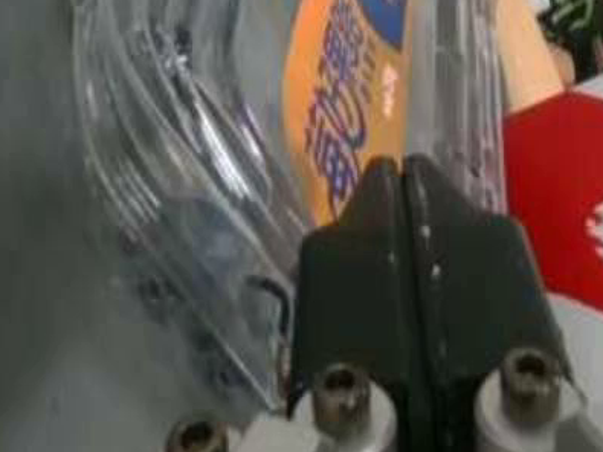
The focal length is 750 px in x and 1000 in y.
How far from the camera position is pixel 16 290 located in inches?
4.12

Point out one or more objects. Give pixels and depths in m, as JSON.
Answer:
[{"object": "takeout container lid", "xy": [324, 3], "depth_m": 0.174}]

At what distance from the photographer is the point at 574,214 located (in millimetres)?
325

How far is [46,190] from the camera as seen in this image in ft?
0.374

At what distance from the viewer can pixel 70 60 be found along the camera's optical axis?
0.127m

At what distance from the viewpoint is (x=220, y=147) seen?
0.459ft

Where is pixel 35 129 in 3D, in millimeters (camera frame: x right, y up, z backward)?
(-40, 11, -115)

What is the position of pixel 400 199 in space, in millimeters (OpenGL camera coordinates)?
(18, 4, -135)

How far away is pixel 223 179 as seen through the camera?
0.456ft

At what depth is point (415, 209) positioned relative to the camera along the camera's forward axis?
5.09 inches

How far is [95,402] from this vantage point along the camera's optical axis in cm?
11.5
